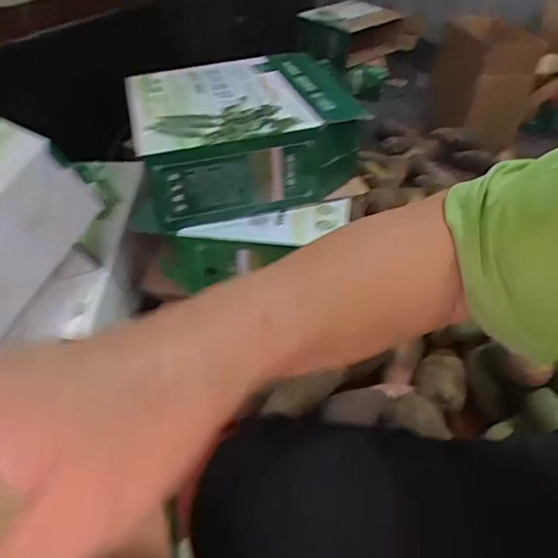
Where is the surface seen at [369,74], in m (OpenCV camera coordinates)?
(0.370, -0.838, 1.887)

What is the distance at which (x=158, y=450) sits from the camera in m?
0.137

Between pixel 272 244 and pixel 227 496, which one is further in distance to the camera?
pixel 272 244

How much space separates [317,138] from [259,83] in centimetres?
19.9

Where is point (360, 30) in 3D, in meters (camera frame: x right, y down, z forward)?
(0.317, -0.962, 1.780)

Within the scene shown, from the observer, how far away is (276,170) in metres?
0.719

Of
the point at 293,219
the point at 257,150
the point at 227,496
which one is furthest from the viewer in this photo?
the point at 293,219

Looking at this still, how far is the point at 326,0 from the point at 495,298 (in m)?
2.125

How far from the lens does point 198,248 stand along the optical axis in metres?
0.741

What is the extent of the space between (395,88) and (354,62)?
0.706 feet

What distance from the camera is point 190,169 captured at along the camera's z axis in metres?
0.681

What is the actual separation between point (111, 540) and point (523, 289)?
20.3 cm

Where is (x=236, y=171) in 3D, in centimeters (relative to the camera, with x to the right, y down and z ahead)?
(-6.5, -16.4, 70.3)

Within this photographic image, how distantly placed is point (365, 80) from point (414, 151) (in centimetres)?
63.5

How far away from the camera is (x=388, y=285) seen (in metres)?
0.247

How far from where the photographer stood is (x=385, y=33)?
1.919 m

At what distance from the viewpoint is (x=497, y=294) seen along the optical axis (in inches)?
9.21

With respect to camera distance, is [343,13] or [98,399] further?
[343,13]

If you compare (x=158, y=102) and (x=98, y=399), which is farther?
(x=158, y=102)

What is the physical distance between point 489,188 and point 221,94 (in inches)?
25.51

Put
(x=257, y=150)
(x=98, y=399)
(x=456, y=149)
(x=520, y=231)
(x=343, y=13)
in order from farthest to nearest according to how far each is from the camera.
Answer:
(x=343, y=13) > (x=456, y=149) > (x=257, y=150) > (x=520, y=231) > (x=98, y=399)

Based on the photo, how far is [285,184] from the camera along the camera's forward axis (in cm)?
74.3

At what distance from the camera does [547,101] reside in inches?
44.13
